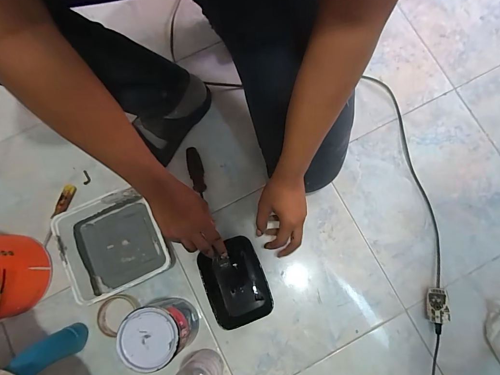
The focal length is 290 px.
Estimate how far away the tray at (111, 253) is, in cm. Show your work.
Edge pixels: (62, 263), (157, 223)
True span ~ 22.0 cm
Span in the image = sqrt((157 - 62)**2 + (263 - 223)**2) = 103 px
Depth = focal length * true span / span in the image = 290 * 22.0 / 103 = 61.9 cm
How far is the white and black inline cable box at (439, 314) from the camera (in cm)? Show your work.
Edge pixels: (431, 288), (439, 334)
True span ~ 9.9 cm
Span in the image = sqrt((439 - 431)**2 + (334 - 288)**2) = 47 px
Depth = focal length * true span / span in the image = 290 * 9.9 / 47 = 61.1 cm
